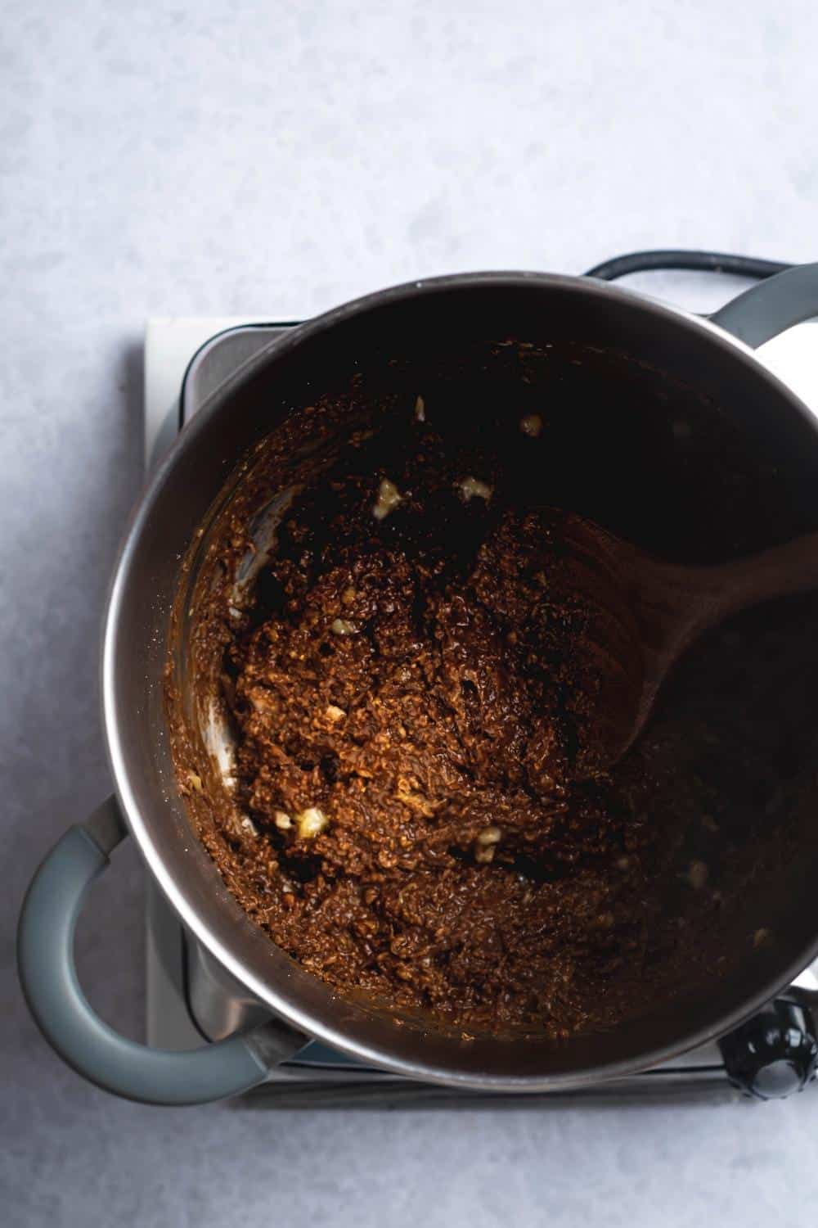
[INFO] the gray silicone handle grip near (74, 1004) distance from lens: 0.534 m
